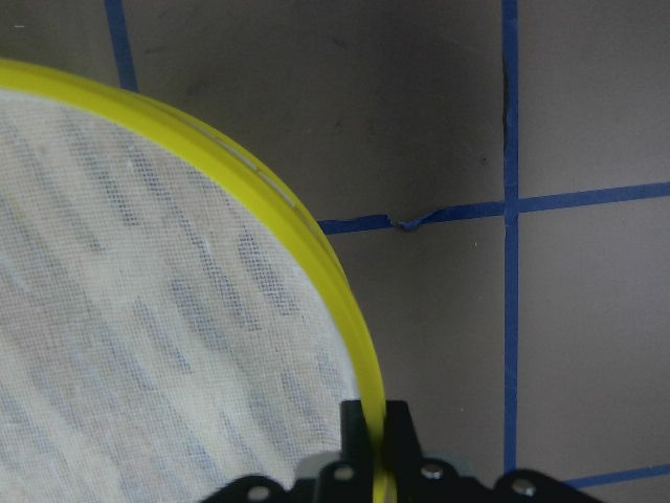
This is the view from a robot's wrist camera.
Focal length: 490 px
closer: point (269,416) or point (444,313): Point (269,416).
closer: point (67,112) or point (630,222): Point (67,112).
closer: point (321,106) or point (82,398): Point (82,398).
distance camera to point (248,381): 0.168 m.
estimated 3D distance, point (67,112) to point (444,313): 0.274 m.
